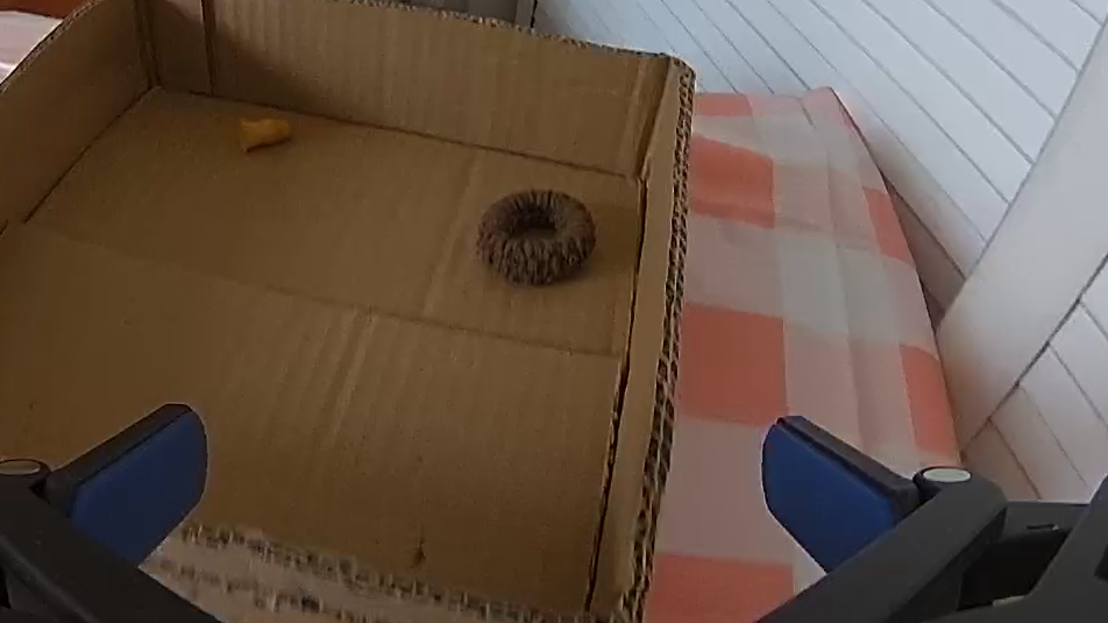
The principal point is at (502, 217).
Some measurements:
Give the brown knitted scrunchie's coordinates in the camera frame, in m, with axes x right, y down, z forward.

(0.016, 0.007, 0.330)

